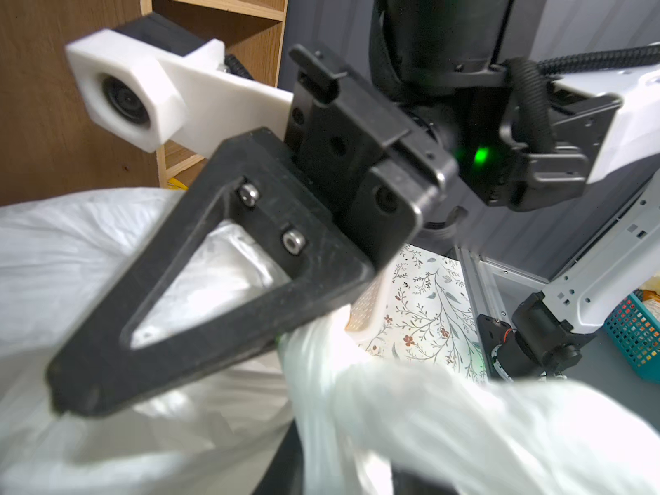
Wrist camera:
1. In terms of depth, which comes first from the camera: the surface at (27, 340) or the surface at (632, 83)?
The surface at (27, 340) is the nearer one.
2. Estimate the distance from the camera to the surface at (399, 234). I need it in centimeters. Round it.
About 8 centimetres.
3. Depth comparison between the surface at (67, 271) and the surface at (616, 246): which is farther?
The surface at (616, 246), I'd say.
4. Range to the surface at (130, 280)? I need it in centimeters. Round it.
8 centimetres from the camera.
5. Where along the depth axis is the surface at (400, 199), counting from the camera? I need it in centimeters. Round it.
About 7 centimetres from the camera.
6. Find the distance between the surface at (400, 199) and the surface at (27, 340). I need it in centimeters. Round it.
I get 10 centimetres.
